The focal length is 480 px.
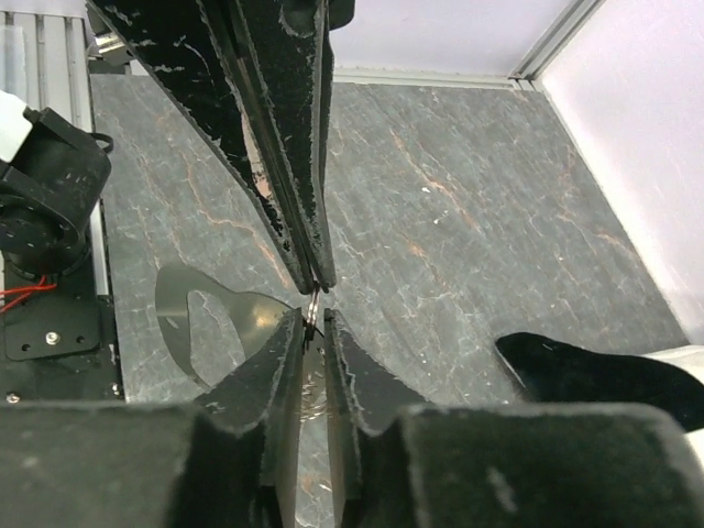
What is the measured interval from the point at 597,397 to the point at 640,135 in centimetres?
46.1

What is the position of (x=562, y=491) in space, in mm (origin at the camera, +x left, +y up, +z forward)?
(-13, -14, 31)

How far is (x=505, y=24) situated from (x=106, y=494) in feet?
2.857

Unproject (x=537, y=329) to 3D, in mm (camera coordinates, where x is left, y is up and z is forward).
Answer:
(-218, -77, 577)

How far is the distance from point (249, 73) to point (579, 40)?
2.811 ft

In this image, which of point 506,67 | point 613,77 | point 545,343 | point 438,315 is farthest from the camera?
point 506,67

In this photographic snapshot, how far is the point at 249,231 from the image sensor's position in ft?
1.627

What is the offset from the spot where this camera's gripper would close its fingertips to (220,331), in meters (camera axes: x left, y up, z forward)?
(0.110, -0.046, 0.287)

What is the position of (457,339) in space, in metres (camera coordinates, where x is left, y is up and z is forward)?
(-0.114, -0.082, 0.530)

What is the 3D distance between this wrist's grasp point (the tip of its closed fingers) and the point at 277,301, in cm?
32.8

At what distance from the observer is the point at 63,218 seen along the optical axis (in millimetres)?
301

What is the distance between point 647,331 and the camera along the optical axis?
25.43 inches

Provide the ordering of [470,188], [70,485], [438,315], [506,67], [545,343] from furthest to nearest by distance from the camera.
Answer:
1. [506,67]
2. [470,188]
3. [438,315]
4. [545,343]
5. [70,485]

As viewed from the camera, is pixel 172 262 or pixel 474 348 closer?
pixel 172 262

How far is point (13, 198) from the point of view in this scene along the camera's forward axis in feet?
0.929

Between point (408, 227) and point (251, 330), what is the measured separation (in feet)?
0.770

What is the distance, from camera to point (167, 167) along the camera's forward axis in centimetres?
49.5

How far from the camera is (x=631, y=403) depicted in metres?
0.438

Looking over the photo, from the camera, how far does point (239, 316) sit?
0.449 m

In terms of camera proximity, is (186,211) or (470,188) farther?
(470,188)

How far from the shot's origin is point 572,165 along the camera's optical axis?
757 millimetres

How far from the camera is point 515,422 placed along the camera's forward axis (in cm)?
3.3

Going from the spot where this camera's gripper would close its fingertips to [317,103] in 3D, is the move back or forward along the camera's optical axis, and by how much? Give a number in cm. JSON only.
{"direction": "back", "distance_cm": 4.1}

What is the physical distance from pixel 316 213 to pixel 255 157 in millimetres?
23

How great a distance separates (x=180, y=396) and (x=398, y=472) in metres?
0.401

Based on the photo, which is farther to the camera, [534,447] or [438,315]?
[438,315]

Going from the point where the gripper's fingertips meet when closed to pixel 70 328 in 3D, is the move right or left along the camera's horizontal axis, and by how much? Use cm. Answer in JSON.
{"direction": "left", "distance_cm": 22.2}
